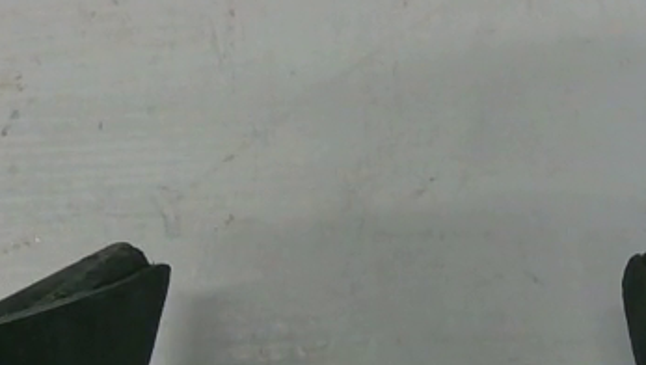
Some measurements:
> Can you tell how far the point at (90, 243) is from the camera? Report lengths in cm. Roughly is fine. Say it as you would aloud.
Nineteen centimetres
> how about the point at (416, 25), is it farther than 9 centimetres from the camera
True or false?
True
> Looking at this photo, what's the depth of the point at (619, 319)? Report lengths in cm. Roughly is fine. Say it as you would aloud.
Eighteen centimetres
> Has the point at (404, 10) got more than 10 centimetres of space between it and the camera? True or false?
True
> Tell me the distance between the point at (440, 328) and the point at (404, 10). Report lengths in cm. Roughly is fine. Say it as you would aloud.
Eight centimetres
